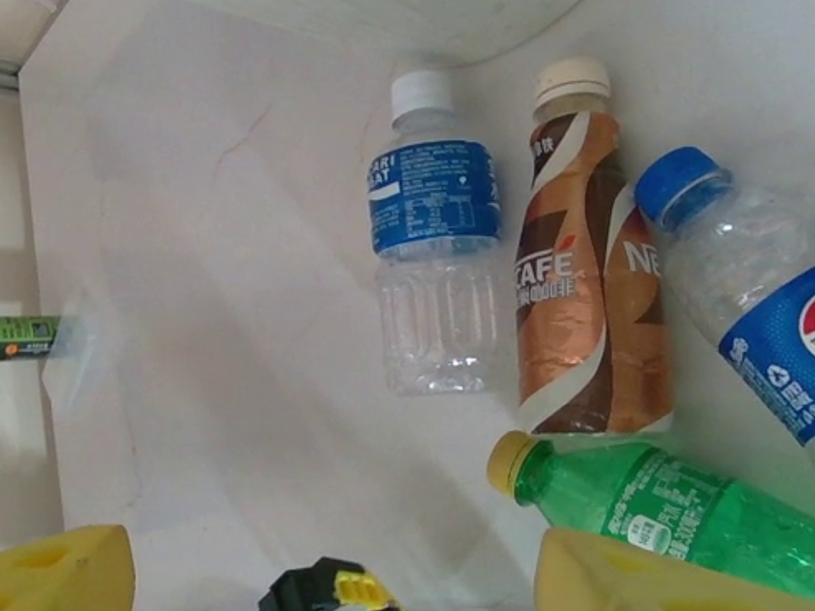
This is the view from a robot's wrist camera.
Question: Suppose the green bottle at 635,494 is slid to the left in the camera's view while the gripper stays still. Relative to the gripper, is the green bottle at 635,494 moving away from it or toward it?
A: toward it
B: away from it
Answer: A

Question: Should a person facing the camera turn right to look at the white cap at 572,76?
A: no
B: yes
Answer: A

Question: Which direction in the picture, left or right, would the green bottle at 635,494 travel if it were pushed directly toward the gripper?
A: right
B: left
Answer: B

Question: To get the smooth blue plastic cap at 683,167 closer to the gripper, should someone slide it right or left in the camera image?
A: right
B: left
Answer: B

